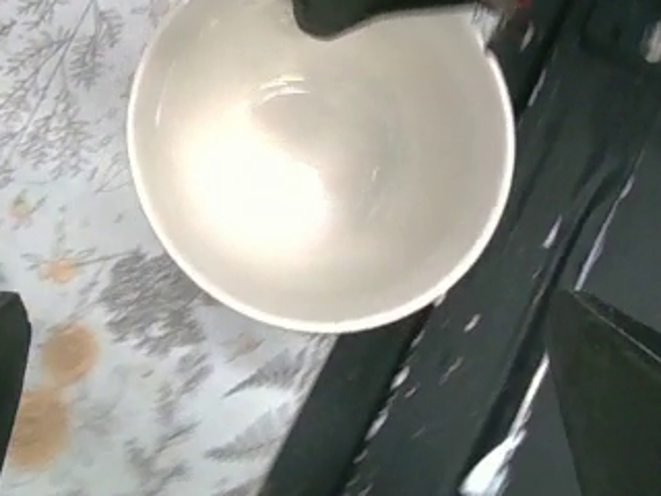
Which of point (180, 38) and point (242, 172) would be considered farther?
point (242, 172)

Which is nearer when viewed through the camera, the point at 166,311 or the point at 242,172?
the point at 242,172

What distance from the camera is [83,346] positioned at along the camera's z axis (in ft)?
1.472

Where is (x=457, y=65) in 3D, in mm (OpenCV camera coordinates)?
(40, -58, 279)

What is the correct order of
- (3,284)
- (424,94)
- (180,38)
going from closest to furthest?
(180,38)
(424,94)
(3,284)

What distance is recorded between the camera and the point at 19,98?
47.5 centimetres

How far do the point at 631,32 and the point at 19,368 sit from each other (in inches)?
15.34

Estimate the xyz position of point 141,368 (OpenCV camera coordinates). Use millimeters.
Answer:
(-94, 59, 445)

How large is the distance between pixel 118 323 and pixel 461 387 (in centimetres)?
17.2

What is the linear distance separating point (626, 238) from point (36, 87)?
31.8 centimetres

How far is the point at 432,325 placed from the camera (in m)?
0.437

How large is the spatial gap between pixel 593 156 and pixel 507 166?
19.4 centimetres

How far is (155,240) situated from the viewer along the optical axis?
0.455 metres

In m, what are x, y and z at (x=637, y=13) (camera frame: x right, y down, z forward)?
(0.157, -0.120, 0.450)

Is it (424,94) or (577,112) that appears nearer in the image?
(424,94)

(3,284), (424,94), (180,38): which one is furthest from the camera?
(3,284)

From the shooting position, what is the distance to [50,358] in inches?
17.66

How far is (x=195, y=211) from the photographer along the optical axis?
280 millimetres

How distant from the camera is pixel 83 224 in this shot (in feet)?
1.509

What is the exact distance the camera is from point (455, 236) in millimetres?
276

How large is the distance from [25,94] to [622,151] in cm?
31.5

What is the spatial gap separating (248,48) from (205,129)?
1.20 inches

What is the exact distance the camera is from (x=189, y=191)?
0.282 m
